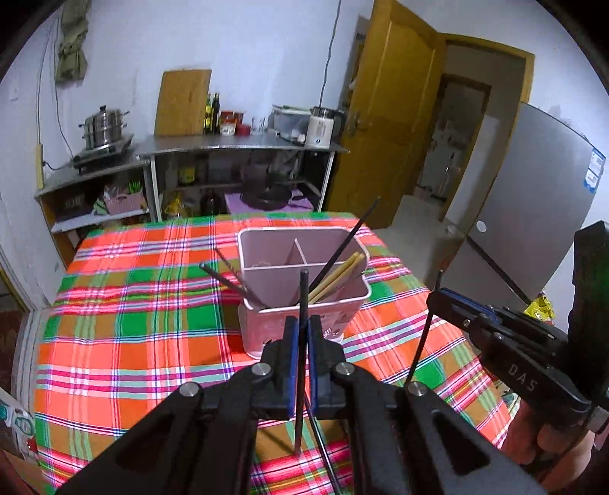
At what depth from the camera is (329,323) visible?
27.9 cm

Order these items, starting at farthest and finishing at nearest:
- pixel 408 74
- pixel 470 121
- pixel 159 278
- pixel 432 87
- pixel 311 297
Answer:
pixel 470 121 → pixel 432 87 → pixel 408 74 → pixel 159 278 → pixel 311 297

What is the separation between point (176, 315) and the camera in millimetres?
299

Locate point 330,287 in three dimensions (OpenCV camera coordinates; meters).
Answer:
(0.029, 0.025, 0.225)

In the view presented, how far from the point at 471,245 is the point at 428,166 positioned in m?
2.75

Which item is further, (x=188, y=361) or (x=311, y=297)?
(x=188, y=361)

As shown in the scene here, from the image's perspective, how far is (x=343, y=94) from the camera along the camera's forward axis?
4.681 feet

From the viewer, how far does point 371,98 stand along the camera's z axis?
1.18m

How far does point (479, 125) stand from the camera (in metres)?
1.75

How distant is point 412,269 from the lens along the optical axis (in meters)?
1.71

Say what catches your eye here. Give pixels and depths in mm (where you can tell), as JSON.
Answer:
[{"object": "pink divided chopstick basket", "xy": [273, 322], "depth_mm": 242}, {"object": "table stand metal shelves", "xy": [236, 144], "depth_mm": 1035}, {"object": "steamer pot", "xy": [104, 129]}, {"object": "fridge", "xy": [533, 213]}, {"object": "yellow door", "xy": [396, 126], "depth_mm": 1390}, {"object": "plaid tablecloth", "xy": [133, 324], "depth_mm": 268}]

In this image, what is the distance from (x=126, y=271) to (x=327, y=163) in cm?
124.6

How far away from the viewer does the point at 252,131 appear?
1.34 m

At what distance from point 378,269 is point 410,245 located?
5.738 ft

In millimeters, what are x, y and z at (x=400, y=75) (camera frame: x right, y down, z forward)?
(681, -1265, 1108)

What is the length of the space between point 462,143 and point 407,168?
2.33m

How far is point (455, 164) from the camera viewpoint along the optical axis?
3.05m
